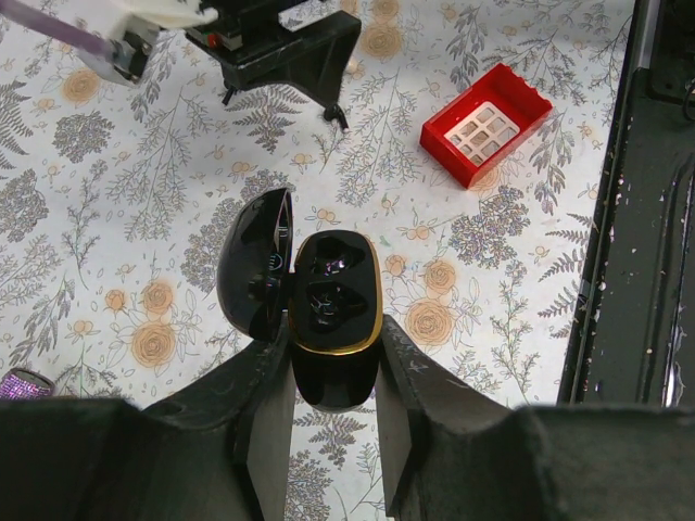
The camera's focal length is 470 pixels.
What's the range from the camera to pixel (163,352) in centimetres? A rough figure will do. 40 cm.
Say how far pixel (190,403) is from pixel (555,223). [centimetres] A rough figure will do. 40 cm.
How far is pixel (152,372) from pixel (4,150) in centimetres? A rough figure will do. 28 cm.
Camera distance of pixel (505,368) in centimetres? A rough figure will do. 38 cm.
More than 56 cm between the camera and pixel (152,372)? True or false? False.
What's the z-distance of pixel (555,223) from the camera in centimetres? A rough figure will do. 41 cm.
